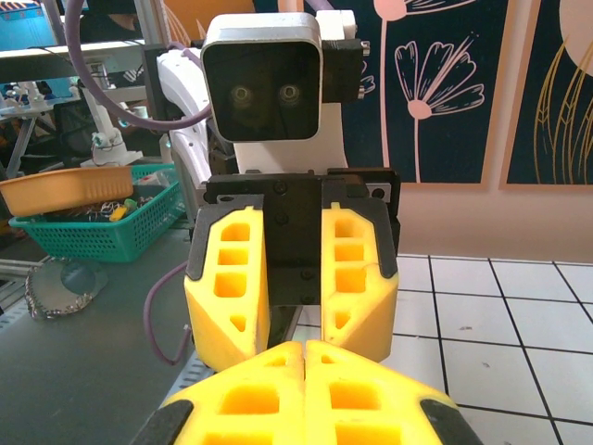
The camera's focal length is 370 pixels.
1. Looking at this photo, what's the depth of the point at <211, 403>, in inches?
~2.5 inches
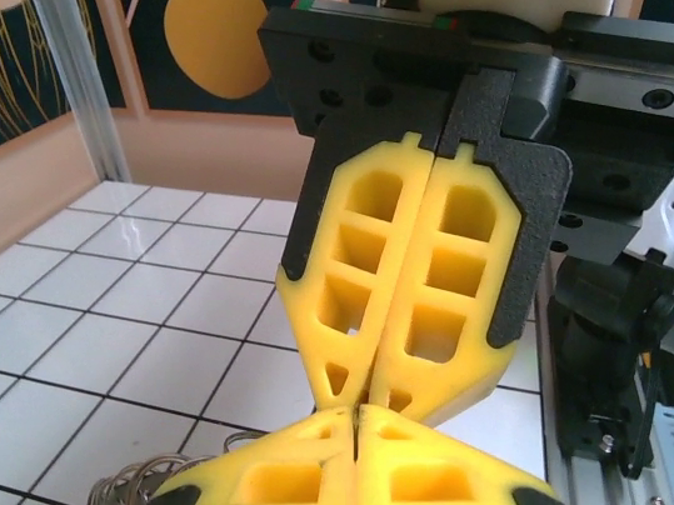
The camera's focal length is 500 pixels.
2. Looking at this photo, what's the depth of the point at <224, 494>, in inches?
~2.5 inches
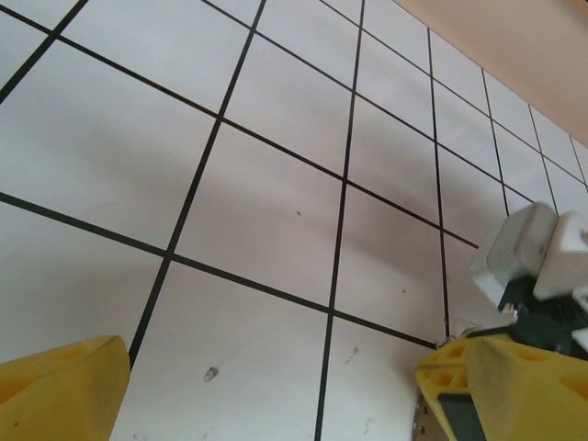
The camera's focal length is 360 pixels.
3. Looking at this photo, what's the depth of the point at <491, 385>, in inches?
~3.3 inches
